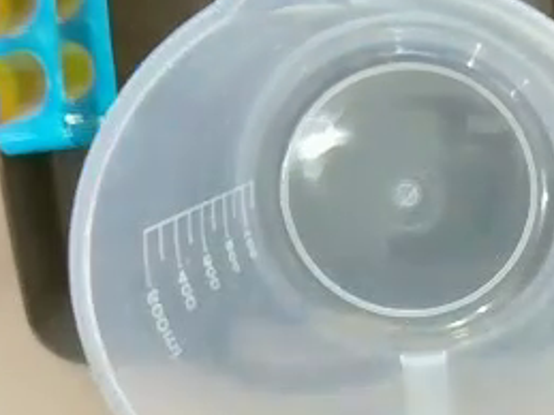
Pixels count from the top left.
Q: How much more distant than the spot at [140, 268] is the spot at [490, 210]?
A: 0.070 meters
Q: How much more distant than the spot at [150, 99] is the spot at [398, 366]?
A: 0.077 meters
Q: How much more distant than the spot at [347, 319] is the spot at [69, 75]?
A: 0.128 meters
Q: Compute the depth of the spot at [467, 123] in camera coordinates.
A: 0.195 meters
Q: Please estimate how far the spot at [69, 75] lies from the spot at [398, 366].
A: 0.213 meters
